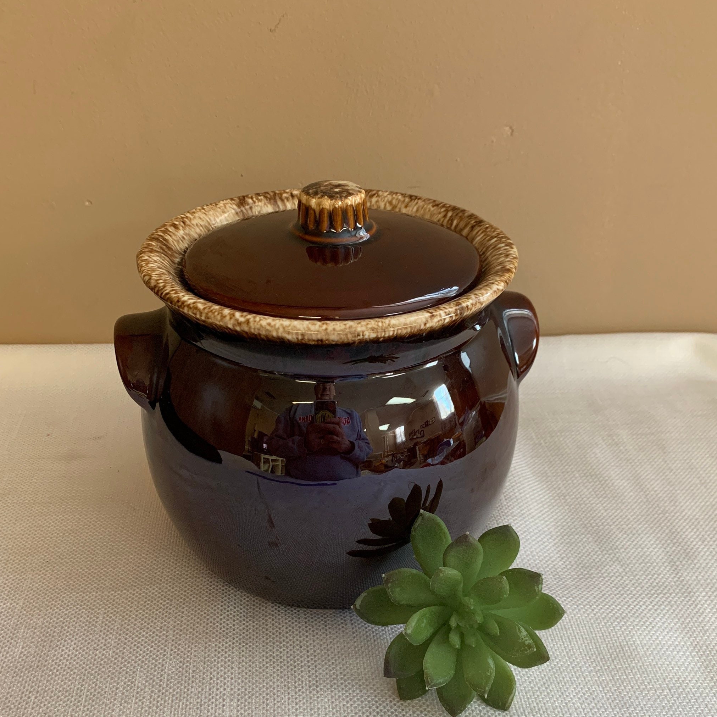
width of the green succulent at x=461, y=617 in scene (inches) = 3.3
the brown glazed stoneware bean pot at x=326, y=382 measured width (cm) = 18.3
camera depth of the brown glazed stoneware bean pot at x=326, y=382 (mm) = 421
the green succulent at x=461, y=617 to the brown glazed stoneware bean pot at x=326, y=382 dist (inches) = 4.5
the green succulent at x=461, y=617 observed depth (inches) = 17.1
